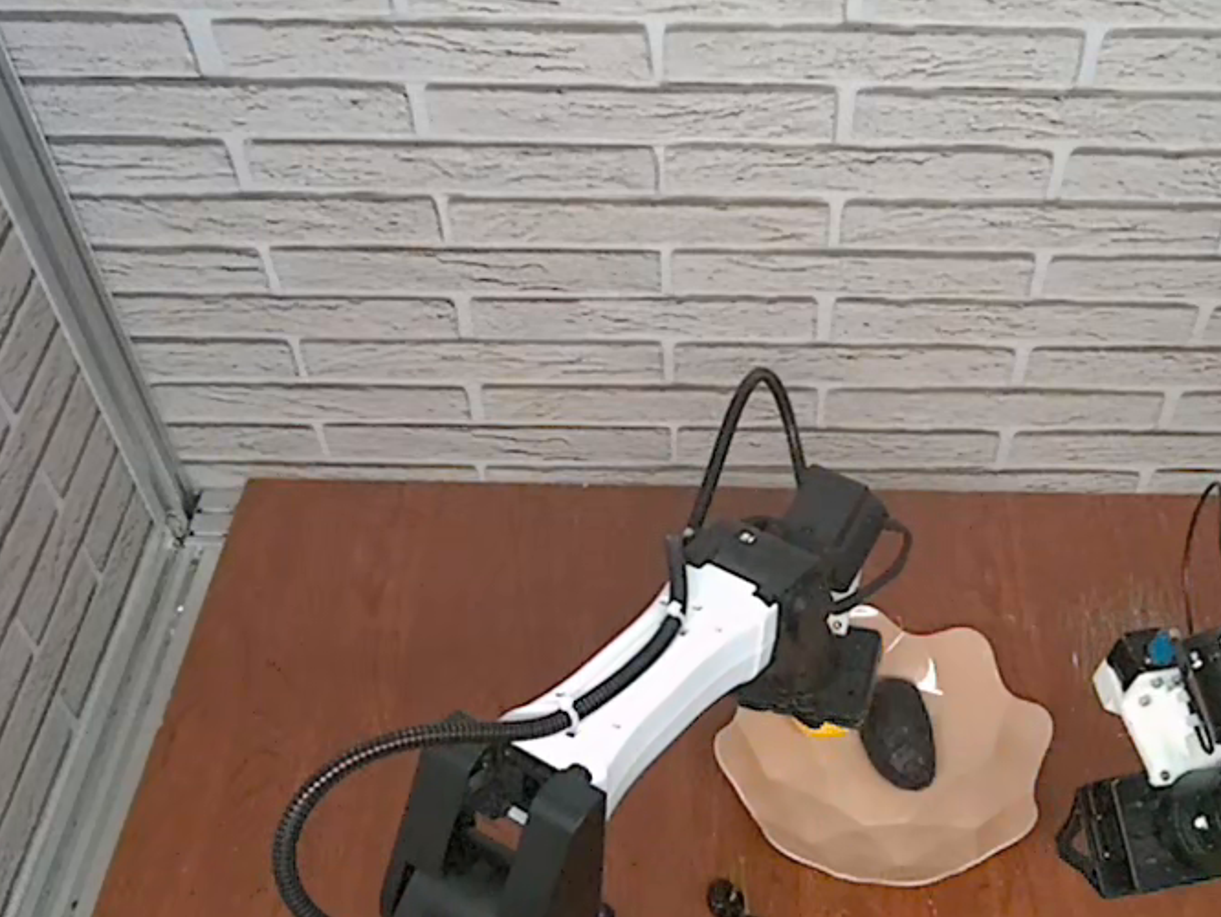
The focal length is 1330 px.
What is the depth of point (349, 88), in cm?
98.1
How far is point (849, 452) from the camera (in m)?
1.24
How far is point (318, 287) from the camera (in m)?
1.10
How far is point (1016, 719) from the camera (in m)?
1.03
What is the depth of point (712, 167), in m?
1.03
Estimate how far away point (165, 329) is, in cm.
114.1
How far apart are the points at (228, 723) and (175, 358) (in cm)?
32.8
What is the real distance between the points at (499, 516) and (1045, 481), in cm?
51.9
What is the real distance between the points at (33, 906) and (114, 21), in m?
0.66
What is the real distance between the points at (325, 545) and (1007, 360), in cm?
64.0
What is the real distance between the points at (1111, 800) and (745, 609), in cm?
23.4
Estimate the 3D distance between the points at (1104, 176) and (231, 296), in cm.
71.5
